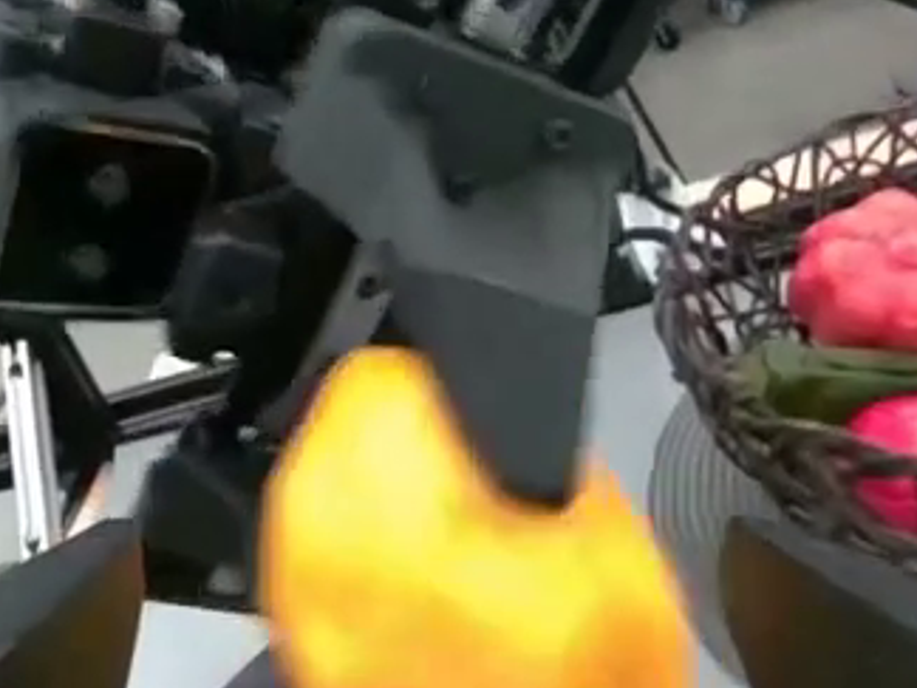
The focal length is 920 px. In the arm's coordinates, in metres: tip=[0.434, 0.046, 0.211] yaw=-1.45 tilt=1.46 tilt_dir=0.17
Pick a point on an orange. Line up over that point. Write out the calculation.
Orange: pixel (479, 621)
Where the gripper would land: (450, 600)
Error right in the image ≈ 0.003 m
Error up in the image ≈ -0.001 m
Image right, in the arm's axes = (cos(yaw), sin(yaw)) = (cos(-1.45), sin(-1.45)) = (0.121, -0.993)
Image up, in the arm's axes = (-sin(yaw), cos(yaw)) = (0.993, 0.121)
Move = error right · image right + error up · image up = 0.003 · (0.121, -0.993) + (-0.001) · (0.993, 0.121) = (-0.001, -0.003) m
Goal = tip + move = (0.434, 0.046) + (-0.001, -0.003) = (0.433, 0.043) m
Length of the move = √((-0.001)² + (-0.003)²) = 0.003 m
Lined up before moving (within 0.02 m)? 0.003 < 0.02, so yes
